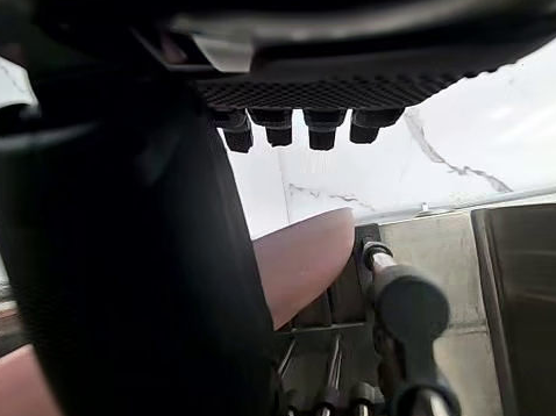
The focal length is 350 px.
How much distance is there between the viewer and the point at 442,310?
8.0cm

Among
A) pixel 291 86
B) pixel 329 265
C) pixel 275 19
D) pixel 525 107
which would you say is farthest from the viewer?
pixel 525 107

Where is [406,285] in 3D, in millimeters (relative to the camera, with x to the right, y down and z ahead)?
(31, 19, 83)

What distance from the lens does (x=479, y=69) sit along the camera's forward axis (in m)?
0.06

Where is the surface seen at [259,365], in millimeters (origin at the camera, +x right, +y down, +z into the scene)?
(-4, 33, 74)

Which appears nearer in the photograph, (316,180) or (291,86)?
(291,86)

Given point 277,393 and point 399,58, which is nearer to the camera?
point 399,58

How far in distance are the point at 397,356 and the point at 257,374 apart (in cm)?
3.0

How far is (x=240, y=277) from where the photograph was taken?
0.229 ft

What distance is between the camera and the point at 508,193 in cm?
35.8

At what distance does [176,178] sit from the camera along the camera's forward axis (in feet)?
0.18

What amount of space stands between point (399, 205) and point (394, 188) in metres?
0.02

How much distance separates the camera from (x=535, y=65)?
1.161 ft

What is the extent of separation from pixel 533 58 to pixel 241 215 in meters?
0.43

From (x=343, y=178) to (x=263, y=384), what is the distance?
34.2 cm

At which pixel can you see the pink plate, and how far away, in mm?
(300, 262), 150 mm

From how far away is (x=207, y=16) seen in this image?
1.90 inches

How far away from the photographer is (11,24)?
0.173 ft
